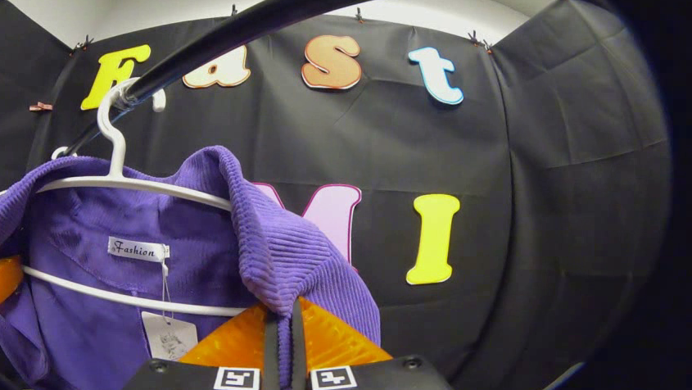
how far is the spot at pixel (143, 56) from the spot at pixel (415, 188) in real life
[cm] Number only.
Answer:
104.4
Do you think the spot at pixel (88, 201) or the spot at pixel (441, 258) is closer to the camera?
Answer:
spot at pixel (88, 201)
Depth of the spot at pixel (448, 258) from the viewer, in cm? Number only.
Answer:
73.7
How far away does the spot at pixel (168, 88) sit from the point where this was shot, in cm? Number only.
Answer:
61.2
